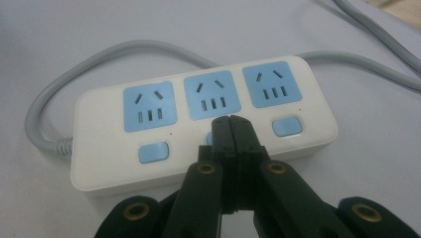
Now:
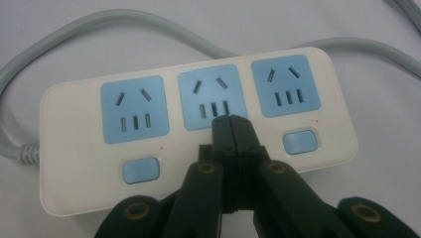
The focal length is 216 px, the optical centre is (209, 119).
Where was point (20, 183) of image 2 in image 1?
[51, 177]
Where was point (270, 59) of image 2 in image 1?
[257, 65]
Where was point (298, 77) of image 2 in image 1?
[281, 77]
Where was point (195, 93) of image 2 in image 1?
[197, 92]
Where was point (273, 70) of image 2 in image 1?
[260, 73]
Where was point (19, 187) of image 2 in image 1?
[50, 180]
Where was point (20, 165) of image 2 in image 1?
[52, 161]
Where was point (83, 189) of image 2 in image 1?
[106, 169]
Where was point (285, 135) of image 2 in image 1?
[273, 121]
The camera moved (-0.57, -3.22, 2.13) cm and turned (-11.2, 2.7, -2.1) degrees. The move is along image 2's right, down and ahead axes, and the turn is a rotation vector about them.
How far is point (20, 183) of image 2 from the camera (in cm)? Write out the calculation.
Match in image 1: (51, 177)
Lens distortion: small
Without the rotation = (51, 177) rotated by (11.2, -2.7, 2.1) degrees = (39, 129)
Disparity in y = 129 - 183 = -54 px
Pixels from centre = 129 - 119 = 10 px
Depth = (focal length · move down - pixels from centre · move ahead) / disparity = (216 · (-3.22) - 10 · 2.13) / (-54) = (-695.52 - 21.3) / (-54) = -716.82 / (-54) = 13.3 cm
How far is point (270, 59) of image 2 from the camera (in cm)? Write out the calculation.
Match in image 1: (257, 65)
Lens distortion: small
Without the rotation = (257, 65) rotated by (11.2, -2.7, 2.1) degrees = (252, 20)
Disparity in y = 20 - 59 = -39 px
Pixels from centre = 20 - 119 = -99 px
Depth = (focal length · move down - pixels from centre · move ahead) / disparity = (216 · (-3.22) - (-99) · 2.13) / (-39) = (-695.52 - (-210.87)) / (-39) = -484.65 / (-39) = 12.4 cm
